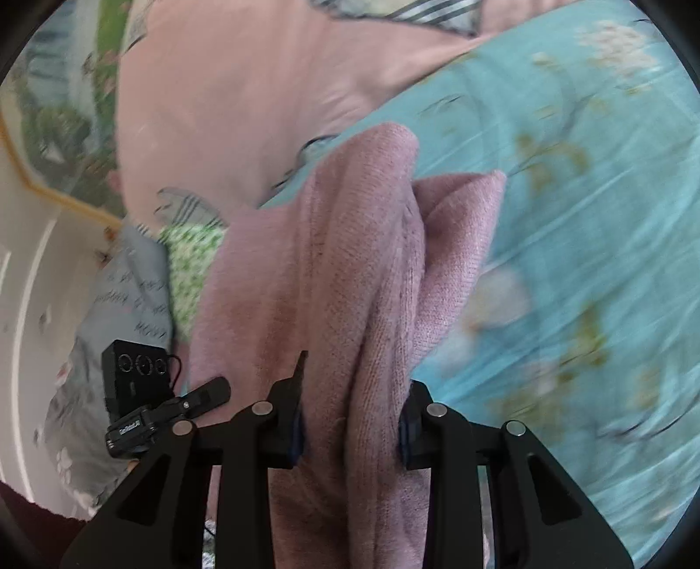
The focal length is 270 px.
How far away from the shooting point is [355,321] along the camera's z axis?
82 mm

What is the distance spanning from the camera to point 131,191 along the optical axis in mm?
416

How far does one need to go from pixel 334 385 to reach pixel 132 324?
744 millimetres

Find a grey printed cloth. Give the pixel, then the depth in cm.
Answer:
(126, 289), 57.1 cm

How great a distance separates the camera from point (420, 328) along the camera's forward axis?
9.9 cm

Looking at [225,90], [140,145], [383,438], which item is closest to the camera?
[383,438]

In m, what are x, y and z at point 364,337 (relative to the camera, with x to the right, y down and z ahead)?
(0.005, 0.014, 0.082)

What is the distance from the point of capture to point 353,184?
0.096 metres

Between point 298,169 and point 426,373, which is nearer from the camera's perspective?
point 426,373

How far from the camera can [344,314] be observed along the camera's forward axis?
0.084 m

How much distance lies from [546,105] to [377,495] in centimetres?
21.3

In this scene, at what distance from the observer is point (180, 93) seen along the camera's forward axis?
211 millimetres

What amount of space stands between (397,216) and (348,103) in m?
0.240

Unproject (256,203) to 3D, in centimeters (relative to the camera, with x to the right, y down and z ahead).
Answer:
(-16.2, -15.2, 44.3)

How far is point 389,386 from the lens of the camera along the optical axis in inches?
3.05

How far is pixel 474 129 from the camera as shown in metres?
0.147

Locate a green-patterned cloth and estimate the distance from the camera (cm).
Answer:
(192, 263), 57.0 cm

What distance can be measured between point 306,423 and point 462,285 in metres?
0.079

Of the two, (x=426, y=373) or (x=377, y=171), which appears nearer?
(x=377, y=171)
